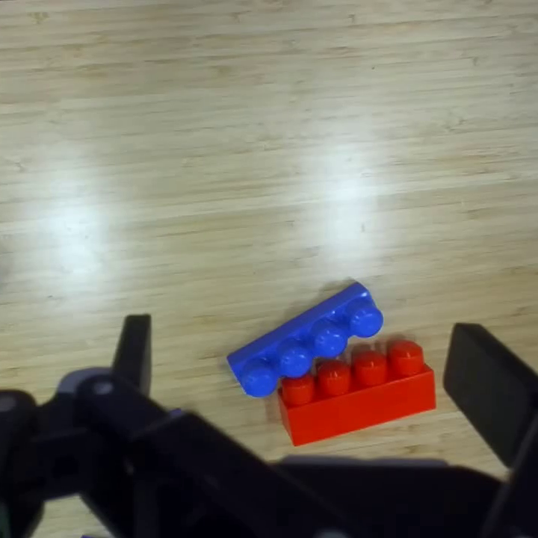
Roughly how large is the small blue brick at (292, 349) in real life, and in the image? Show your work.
Actual span ≈ 12.3 cm
Endpoints: (238, 381), (373, 303)
Span in the image = √((373 - 238)² + (381 - 303)²) = 156 px
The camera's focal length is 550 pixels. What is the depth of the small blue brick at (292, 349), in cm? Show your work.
Distance = focal length × actual span / span in the image = 550 × 12.3 / 156 = 43.4 cm
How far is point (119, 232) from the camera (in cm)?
41.2
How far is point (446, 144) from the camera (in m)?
0.429
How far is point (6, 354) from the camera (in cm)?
43.1
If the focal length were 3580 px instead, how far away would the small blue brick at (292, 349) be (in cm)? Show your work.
Distance = focal length × actual span / span in the image = 3580 × 12.3 / 156 = 282.3 cm
